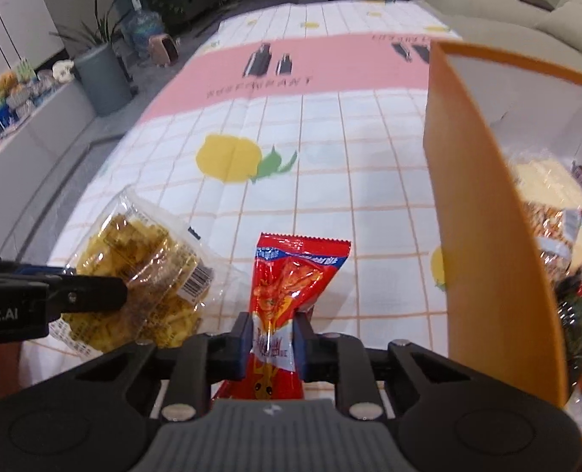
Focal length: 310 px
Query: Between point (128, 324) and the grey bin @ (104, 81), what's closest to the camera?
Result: Point (128, 324)
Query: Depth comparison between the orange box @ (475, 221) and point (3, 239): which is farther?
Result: Point (3, 239)
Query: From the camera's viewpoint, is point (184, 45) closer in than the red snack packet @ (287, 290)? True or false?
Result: False
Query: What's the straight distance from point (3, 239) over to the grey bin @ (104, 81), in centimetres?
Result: 99.3 centimetres
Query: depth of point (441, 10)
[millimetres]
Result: 758 millimetres
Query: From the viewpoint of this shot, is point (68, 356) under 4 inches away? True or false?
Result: False
